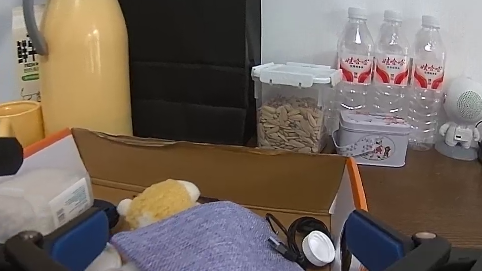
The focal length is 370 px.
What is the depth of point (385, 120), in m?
0.51
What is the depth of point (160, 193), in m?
0.27
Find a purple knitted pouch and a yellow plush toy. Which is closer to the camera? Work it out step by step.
Purple knitted pouch: pixel (209, 255), depth: about 19.3 cm
Yellow plush toy: pixel (163, 200), depth: about 26.8 cm
Depths: 19.3 < 26.8
Closer: purple knitted pouch
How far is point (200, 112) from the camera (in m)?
0.58
